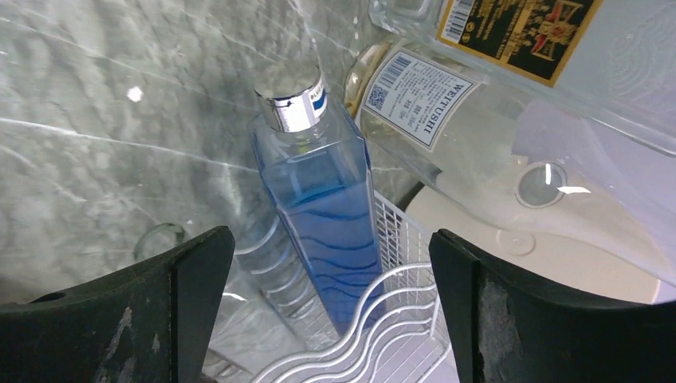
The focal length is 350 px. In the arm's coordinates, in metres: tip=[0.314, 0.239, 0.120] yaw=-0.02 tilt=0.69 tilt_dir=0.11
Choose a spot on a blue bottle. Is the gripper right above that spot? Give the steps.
Blue bottle: at (308, 141)
Spot straight below the gripper: (264, 165)
Offset right in the image ≈ 0.024 m
Offset up in the image ≈ 0.008 m
Image right, in the arm's axes = (cos(yaw), sin(yaw)) = (cos(-0.02), sin(-0.02)) = (1.000, -0.020)
Image up, in the arm's axes = (-sin(yaw), cos(yaw)) = (0.020, 1.000)
Move = offset right × image right + offset up × image up = 0.024 × (1.000, -0.020) + 0.008 × (0.020, 1.000) = (0.024, 0.008) m
Target = tip + move = (0.314, 0.239) + (0.024, 0.008) = (0.338, 0.247) m
Length of the move = √(0.024² + 0.008²) = 0.025 m
Lined up (within 0.02 m)? 0.025 ≥ 0.02, so no
